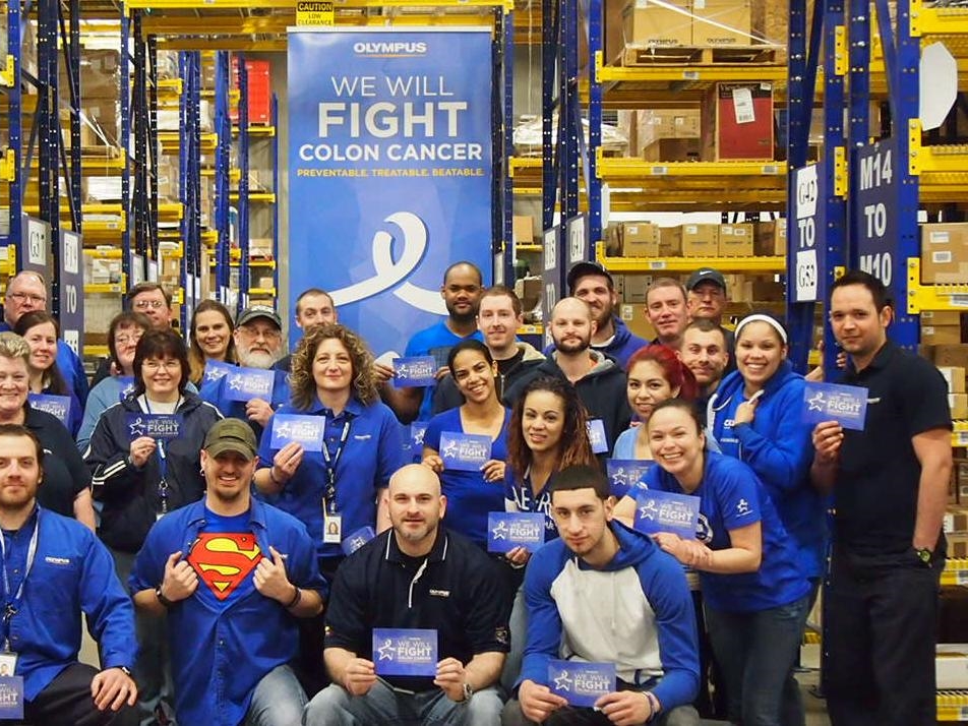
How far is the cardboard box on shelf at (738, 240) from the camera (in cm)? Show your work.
Opposite edges: (718, 240), (754, 240)
Actual size ≈ 23.6 cm
Size in pixels = 754 - 718 = 36 px
Focal length ≈ 1300 px
Distance = focal length * actual size / size in pixels = 1300 * 23.6 / 36 = 852.2 cm
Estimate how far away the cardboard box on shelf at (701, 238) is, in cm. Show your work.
Opposite edges: (679, 240), (718, 240)
Actual size ≈ 25.2 cm
Size in pixels = 718 - 679 = 39 px
Distance = focal length * actual size / size in pixels = 1300 * 25.2 / 39 = 840.0 cm
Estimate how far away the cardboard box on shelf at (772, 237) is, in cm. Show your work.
Opposite edges: (777, 218), (776, 256)
Actual size ≈ 25.2 cm
Size in pixels = sqrt((777 - 776)^2 + (256 - 218)^2) = 38 px
Distance = focal length * actual size / size in pixels = 1300 * 25.2 / 38 = 862.1 cm
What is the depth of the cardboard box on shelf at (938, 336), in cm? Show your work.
Opposite edges: (921, 336), (960, 334)
Actual size ≈ 19.3 cm
Size in pixels = sqrt((960 - 921)^2 + (336 - 334)^2) = 39 px
Distance = focal length * actual size / size in pixels = 1300 * 19.3 / 39 = 643.3 cm
